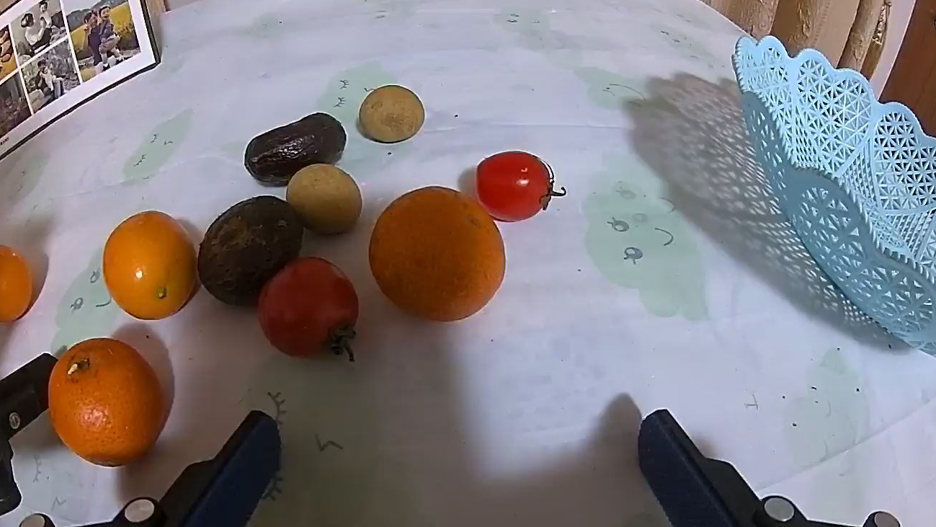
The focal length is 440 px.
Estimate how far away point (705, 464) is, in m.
0.078
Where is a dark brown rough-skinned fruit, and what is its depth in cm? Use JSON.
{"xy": [277, 153], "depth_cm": 15.6}
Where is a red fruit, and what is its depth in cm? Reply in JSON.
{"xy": [308, 306], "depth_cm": 11.3}
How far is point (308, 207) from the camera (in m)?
0.145
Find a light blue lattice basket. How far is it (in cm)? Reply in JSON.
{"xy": [809, 108], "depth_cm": 18.5}
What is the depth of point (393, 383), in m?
0.122
